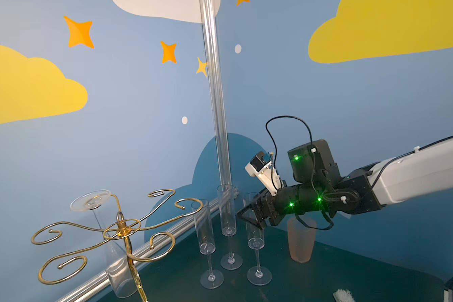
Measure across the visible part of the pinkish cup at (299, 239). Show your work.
True span ≈ 7.4 cm
Endpoints: (288, 239), (315, 239)
Span in the image = 315 - 288 = 27 px
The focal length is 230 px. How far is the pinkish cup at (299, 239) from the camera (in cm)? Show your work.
Distance from the camera = focal length × true span / span in the image = 230 × 7.4 / 27 = 63.0 cm
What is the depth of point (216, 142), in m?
0.91
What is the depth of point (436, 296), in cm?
52.7
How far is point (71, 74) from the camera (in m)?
0.51
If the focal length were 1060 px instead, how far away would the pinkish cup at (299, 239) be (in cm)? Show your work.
Distance from the camera = focal length × true span / span in the image = 1060 × 7.4 / 27 = 290.5 cm
